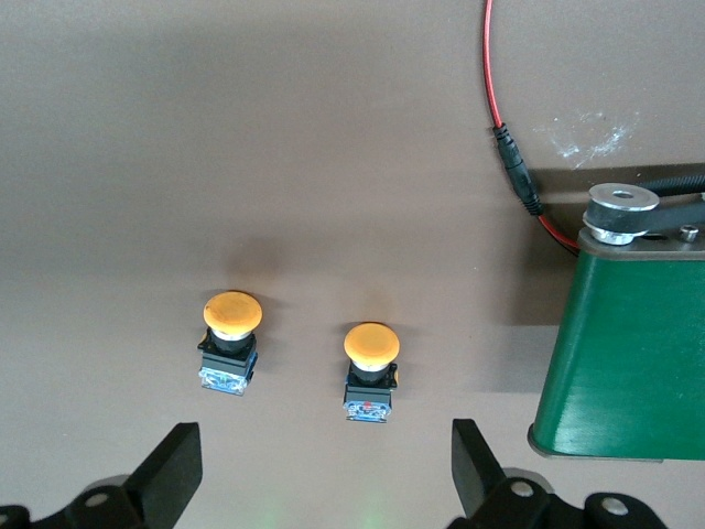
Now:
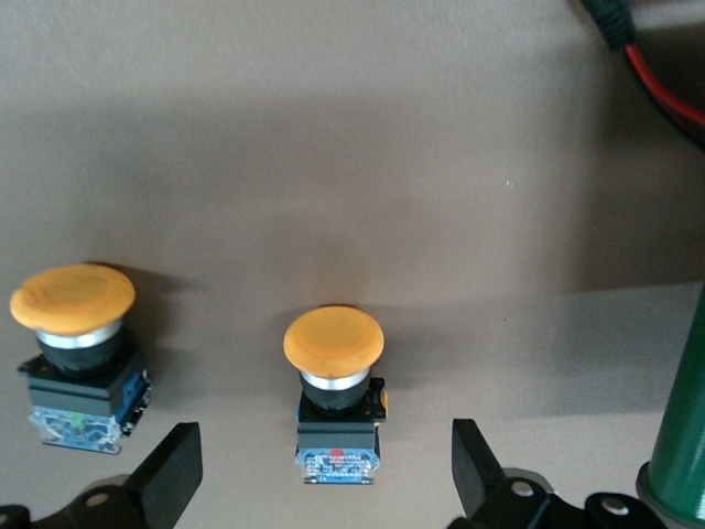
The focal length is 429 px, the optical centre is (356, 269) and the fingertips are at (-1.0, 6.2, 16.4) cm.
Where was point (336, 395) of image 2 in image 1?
[370, 374]
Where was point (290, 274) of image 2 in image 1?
[348, 305]
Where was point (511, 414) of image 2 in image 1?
[472, 390]
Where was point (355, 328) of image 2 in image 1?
[384, 339]
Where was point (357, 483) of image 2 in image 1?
[376, 421]
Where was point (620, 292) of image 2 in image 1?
[538, 327]
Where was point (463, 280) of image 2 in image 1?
[447, 314]
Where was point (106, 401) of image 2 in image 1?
[243, 368]
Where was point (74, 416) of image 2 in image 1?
[222, 373]
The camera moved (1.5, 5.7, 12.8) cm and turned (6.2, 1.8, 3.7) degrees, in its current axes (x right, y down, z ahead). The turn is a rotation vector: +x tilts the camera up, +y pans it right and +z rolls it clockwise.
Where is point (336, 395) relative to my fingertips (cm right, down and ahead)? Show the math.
In image 1: (370, 374)
Lens distortion: small, but the point shifts too little to triangulate reliably
Depth by eye ≈ 16.5 cm
Right of the camera = (x - centre x) · depth / focal length = (336 - 356) · 16.5 / 429 = -0.8 cm
Down from the camera = (y - centre y) · depth / focal length = (395 - 269) · 16.5 / 429 = 4.8 cm
From the fingertips = (right, down, depth) - fingertips = (-0.8, 4.8, 16.5) - (-1.0, 6.2, 16.4) = (0.2, -1.4, 0.1) cm
Is that point where the fingertips would close? maybe
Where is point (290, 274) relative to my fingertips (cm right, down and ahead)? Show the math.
In image 1: (348, 305)
Lens distortion: small
Corrected for the turn = (348, 305) rotated by (-6.2, -1.8, -3.7) degrees = (338, 353)
Disparity in y = 353 - 274 = 79 px
Pixels from centre = 353 - 269 = 84 px
Depth = (focal length · move down - pixels from centre · move ahead) / disparity = (429 · 5.7 - 84 · 12.8) / 79 = (2445.3 - 1075.2) / 79 = 1370.1 / 79 = 17.3 cm
Right of the camera = (x - centre x) · depth / focal length = (290 - 356) · 17.3 / 429 = -2.7 cm
Down from the camera = (y - centre y) · depth / focal length = (274 - 269) · 17.3 / 429 = 0.2 cm
From the fingertips = (right, down, depth) - fingertips = (-2.7, 0.2, 17.3) - (-1.0, 6.2, 16.4) = (-1.7, -6.0, 0.9) cm
Is that point where the fingertips would close? no
